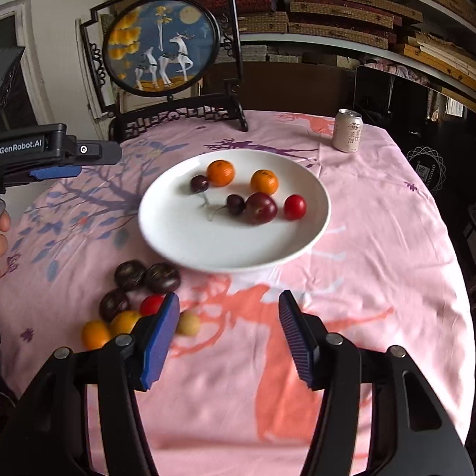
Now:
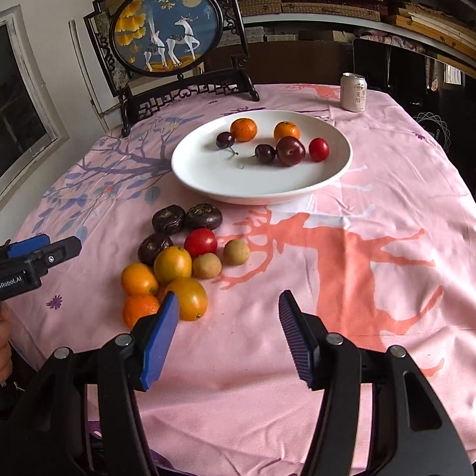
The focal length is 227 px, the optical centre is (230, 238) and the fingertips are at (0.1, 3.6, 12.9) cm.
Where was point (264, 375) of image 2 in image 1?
[200, 441]
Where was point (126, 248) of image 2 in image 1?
[90, 295]
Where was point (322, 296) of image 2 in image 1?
[265, 378]
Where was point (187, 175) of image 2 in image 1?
[152, 227]
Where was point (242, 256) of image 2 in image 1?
[193, 330]
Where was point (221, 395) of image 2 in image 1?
[161, 453]
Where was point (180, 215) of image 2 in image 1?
[140, 273]
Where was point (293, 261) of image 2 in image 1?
[244, 337]
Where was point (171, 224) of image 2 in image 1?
[131, 282]
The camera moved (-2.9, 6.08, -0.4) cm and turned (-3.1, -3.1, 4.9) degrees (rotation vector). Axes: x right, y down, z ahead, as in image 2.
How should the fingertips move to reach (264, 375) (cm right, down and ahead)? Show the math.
Same point in image 1: (200, 441)
Lens distortion: too large to triangulate
Estimated depth ~ 14.6 cm
Right of the camera ~ 2.5 cm
Down from the camera ~ 10.2 cm
Offset = (right, down, depth) - fingertips = (2.5, 10.2, 14.6) - (0.1, 3.6, 12.9) = (2.4, 6.6, 1.7) cm
Is that point where the fingertips would close? no
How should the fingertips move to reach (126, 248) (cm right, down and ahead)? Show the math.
Same point in image 1: (90, 295)
Lens distortion: too large to triangulate
Estimated depth ~ 26.0 cm
Right of the camera ~ -12.9 cm
Down from the camera ~ 1.2 cm
Offset = (right, down, depth) - fingertips = (-12.9, 1.2, 26.0) - (0.1, 3.6, 12.9) = (-13.0, -2.4, 13.1) cm
Is that point where the fingertips would close? no
